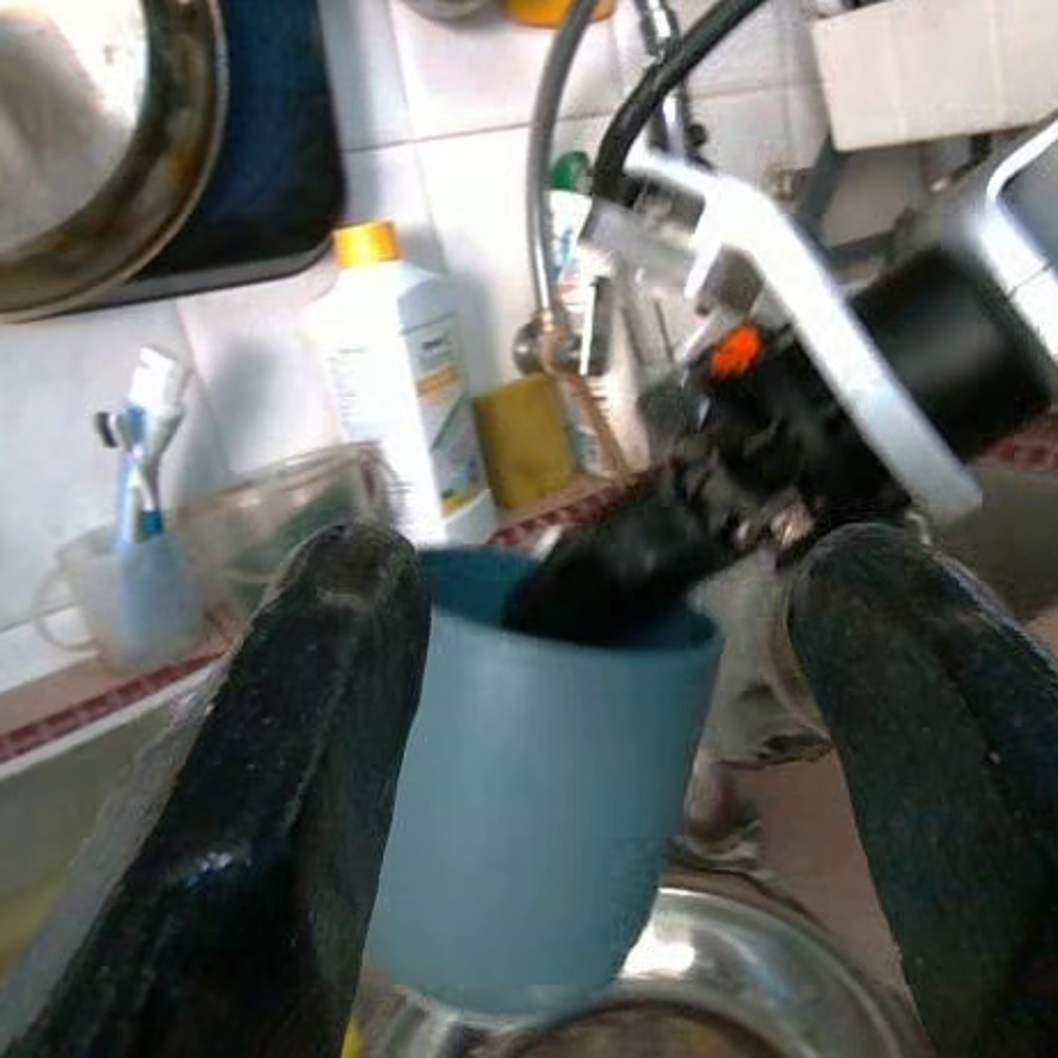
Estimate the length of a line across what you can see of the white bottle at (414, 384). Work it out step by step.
Actual size ≈ 8.5 cm
Opposite edges: (335, 399), (464, 375)
Size in the image = sqrt((464 - 335)^2 + (399 - 375)^2) = 131 px
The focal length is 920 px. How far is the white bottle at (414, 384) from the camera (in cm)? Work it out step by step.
Depth = focal length * actual size / size in the image = 920 * 8.5 / 131 = 59.7 cm
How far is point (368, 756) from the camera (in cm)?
7.7
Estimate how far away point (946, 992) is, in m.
0.071
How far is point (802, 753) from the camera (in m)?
0.368
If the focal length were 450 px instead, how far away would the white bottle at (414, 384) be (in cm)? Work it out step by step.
Depth = focal length * actual size / size in the image = 450 * 8.5 / 131 = 29.2 cm
